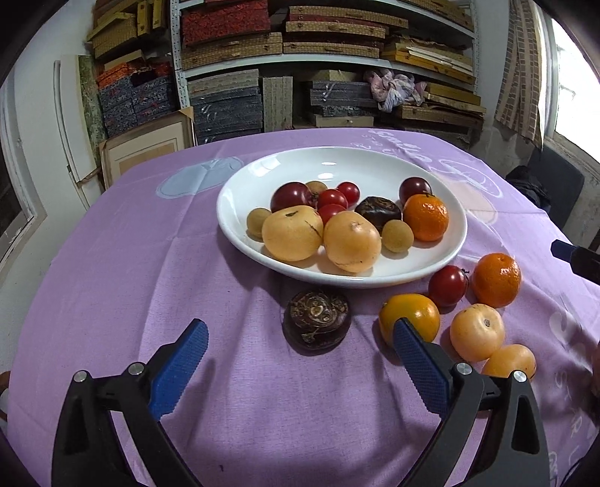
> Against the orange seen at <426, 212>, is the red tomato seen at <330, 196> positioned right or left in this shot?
Left.
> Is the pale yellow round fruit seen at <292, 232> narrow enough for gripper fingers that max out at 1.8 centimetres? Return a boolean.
False
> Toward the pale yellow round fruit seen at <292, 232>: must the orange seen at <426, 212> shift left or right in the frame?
Left.
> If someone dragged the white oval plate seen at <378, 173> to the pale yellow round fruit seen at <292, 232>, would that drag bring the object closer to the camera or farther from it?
Closer.
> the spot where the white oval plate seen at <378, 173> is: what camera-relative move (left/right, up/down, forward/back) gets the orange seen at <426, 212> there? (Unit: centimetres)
0.2 centimetres left, then 7.7 centimetres up, then 11.7 centimetres forward.
